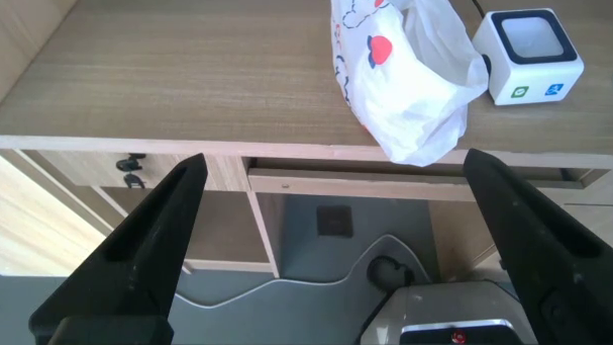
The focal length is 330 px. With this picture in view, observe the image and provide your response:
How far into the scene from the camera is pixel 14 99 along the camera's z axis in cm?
45.2

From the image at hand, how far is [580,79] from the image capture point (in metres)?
0.484

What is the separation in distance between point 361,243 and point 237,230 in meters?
0.403

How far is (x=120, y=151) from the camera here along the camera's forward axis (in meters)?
0.431

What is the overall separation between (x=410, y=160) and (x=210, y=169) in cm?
28.7

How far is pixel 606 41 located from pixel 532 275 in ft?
2.125

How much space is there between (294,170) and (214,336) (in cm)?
69.3

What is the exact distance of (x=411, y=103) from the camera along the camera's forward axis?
31.9cm

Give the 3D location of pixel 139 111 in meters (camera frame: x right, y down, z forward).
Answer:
(-0.220, -0.080, 0.441)

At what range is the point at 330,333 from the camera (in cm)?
95.1

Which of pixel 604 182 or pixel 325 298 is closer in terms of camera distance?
pixel 604 182

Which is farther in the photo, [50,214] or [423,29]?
[50,214]

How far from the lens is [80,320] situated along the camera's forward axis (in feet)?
0.219

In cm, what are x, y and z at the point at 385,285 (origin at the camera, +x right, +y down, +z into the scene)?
(24.4, 35.0, 102.2)

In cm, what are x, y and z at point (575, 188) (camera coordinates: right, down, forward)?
(40.4, 2.4, 50.2)

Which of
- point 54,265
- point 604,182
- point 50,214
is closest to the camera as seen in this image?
point 604,182

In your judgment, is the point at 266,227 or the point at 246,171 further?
the point at 266,227

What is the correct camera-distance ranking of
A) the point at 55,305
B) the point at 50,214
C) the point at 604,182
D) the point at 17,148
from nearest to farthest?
1. the point at 55,305
2. the point at 17,148
3. the point at 604,182
4. the point at 50,214

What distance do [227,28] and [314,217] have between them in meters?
0.737

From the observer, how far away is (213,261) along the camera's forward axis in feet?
3.187

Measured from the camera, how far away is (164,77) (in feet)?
1.567

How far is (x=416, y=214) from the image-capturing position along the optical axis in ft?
3.793

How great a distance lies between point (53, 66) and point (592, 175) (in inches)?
31.66
